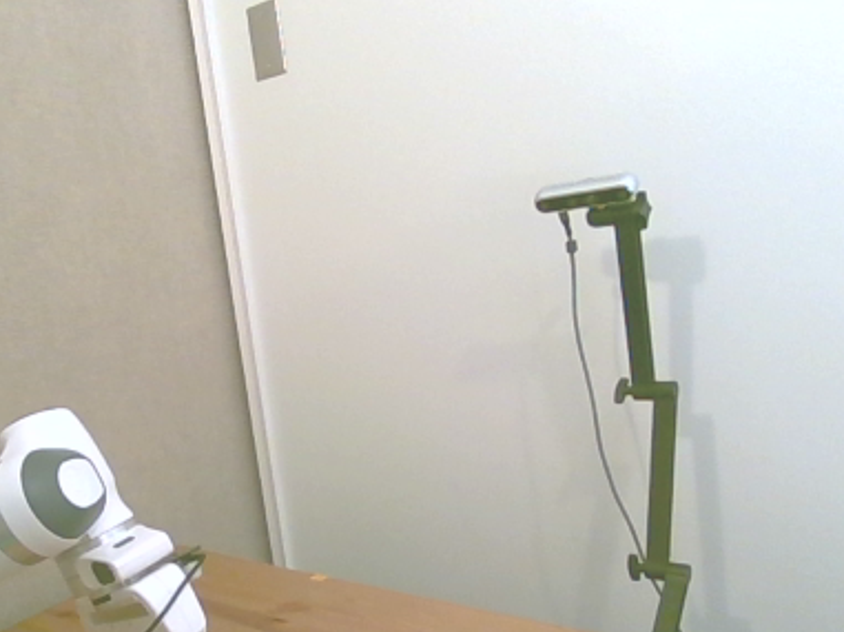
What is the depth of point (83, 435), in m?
0.846
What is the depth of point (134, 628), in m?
0.848
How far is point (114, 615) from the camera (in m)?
0.877
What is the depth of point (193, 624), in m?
0.797
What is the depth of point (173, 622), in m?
0.788
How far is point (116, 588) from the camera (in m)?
0.814
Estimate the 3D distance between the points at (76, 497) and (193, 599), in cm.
14.3
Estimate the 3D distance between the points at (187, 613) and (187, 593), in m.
0.018
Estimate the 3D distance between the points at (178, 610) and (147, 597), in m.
0.031
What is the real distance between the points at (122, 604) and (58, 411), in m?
0.195
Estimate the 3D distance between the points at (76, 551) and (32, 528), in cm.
9.9
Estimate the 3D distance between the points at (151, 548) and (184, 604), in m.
0.059
